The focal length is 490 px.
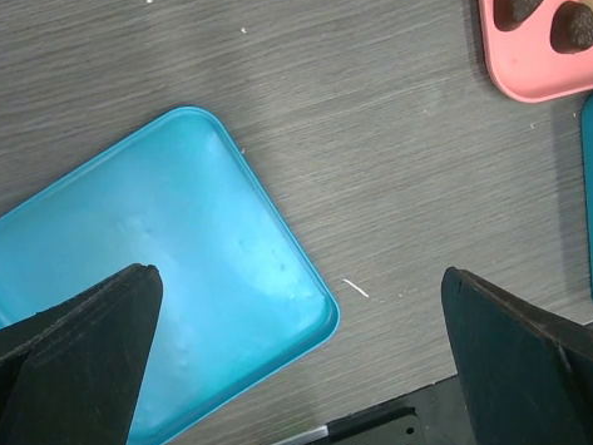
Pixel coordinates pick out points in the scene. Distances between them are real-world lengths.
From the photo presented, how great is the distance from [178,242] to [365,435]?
21.0 cm

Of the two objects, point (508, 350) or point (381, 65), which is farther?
point (381, 65)

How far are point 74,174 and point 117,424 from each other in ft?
0.70

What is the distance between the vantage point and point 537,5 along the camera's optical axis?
0.30m

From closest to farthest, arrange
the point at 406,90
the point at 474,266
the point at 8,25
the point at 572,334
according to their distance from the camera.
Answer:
the point at 572,334, the point at 8,25, the point at 406,90, the point at 474,266

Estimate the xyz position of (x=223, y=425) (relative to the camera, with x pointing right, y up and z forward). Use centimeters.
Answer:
(-5.3, -14.8, 36.1)

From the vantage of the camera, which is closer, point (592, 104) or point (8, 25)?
point (8, 25)

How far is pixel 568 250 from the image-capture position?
371 mm

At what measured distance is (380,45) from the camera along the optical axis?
0.31 metres

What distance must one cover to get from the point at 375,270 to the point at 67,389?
274 mm

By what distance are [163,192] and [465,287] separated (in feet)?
0.74

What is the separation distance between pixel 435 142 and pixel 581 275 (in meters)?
0.17

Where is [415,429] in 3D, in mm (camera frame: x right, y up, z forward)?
(95, -164, 389)

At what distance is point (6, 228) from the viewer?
29.9 cm

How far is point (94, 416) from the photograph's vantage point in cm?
10.5

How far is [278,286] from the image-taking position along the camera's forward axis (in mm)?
338

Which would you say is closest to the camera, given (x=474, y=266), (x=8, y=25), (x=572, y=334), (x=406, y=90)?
(x=572, y=334)

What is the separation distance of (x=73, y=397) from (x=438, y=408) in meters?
0.35

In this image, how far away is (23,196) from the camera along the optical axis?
11.71 inches

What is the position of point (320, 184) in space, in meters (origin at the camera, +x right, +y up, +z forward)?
(0.016, 0.025, 0.326)

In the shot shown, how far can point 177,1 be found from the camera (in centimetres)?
28.4

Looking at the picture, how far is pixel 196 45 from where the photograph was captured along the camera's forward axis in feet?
0.96

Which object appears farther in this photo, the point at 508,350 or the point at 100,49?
the point at 100,49
